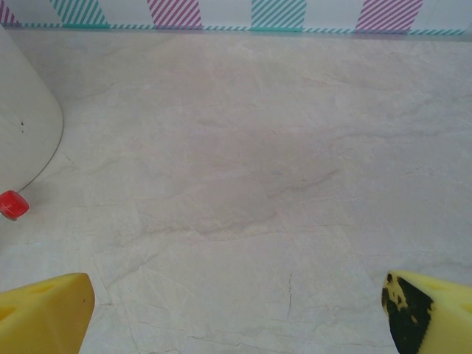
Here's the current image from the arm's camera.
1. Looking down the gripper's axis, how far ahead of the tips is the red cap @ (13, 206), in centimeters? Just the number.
19.6
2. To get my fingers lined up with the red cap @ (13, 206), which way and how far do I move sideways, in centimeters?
left 23.9
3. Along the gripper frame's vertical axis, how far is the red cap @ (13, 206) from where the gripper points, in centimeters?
down 9.2
